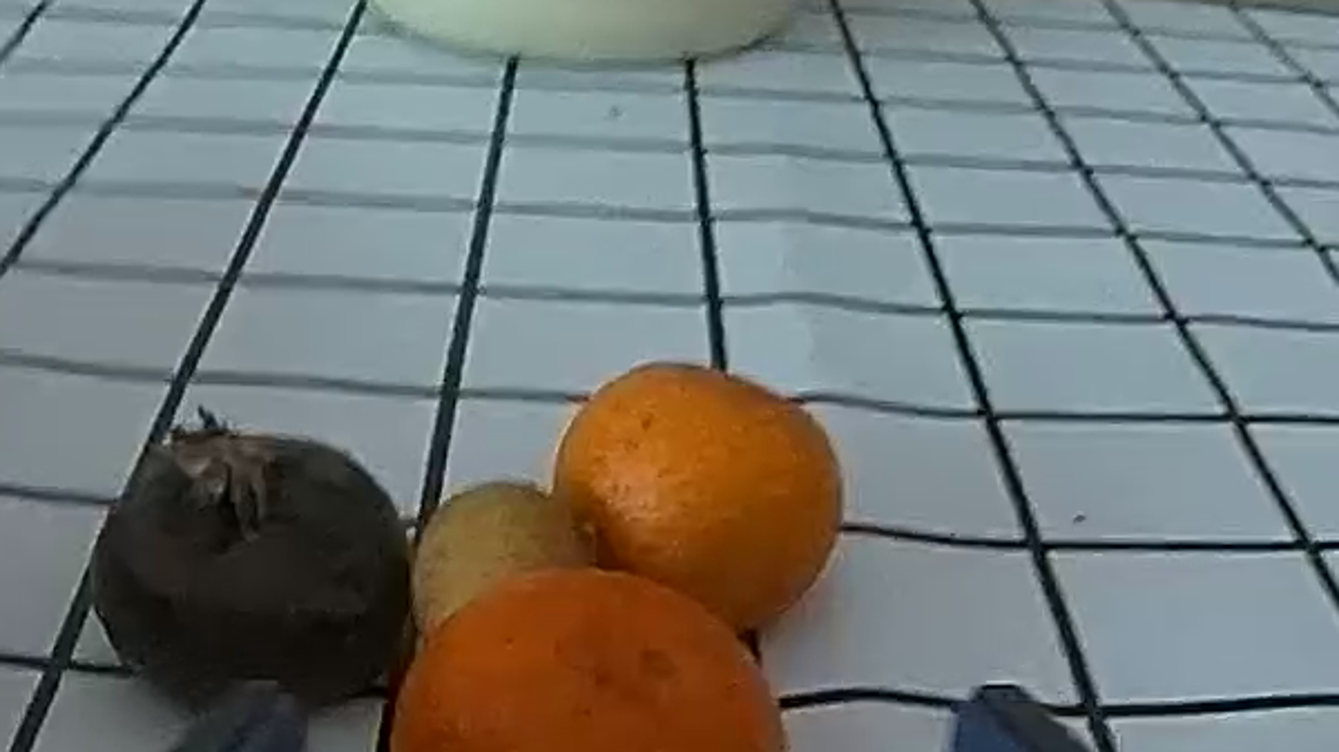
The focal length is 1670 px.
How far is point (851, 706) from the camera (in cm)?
21.8
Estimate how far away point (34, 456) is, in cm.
26.1
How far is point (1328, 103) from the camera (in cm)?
45.7
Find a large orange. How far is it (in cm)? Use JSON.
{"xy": [585, 744], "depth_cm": 16.2}
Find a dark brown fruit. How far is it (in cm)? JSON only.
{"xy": [239, 552], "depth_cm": 20.3}
